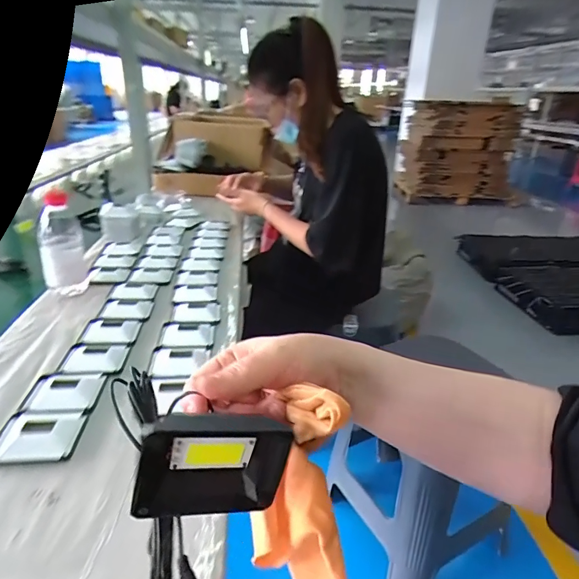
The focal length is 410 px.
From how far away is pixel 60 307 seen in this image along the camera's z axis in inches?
26.11

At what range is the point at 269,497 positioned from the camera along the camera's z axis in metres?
0.241

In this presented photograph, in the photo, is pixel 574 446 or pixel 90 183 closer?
pixel 574 446

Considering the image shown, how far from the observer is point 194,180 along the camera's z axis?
4.362 feet

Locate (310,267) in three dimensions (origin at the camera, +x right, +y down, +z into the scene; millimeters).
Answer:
(57, -61, 1117)

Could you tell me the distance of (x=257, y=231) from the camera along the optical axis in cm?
214.7

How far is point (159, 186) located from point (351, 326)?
0.767 metres

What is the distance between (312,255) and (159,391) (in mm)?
620

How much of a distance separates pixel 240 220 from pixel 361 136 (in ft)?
1.808

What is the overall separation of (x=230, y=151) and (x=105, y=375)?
112.4cm

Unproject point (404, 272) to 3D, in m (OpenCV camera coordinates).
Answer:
(0.578, -0.087, 2.049)

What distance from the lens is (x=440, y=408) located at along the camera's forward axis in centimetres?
30.0

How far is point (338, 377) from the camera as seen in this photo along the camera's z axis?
0.290 meters

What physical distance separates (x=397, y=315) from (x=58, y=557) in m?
1.943

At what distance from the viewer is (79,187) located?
4.671 feet

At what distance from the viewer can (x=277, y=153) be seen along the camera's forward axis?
7.334 feet

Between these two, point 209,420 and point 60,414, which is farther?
point 60,414

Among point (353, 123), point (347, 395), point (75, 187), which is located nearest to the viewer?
point (347, 395)

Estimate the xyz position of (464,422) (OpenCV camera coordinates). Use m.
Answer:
(0.128, 0.098, 0.298)

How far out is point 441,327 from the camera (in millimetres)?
2255

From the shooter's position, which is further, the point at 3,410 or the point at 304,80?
the point at 304,80

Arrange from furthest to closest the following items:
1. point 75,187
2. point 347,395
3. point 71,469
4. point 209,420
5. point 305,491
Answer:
point 75,187 → point 71,469 → point 347,395 → point 305,491 → point 209,420

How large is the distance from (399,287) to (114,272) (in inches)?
61.74
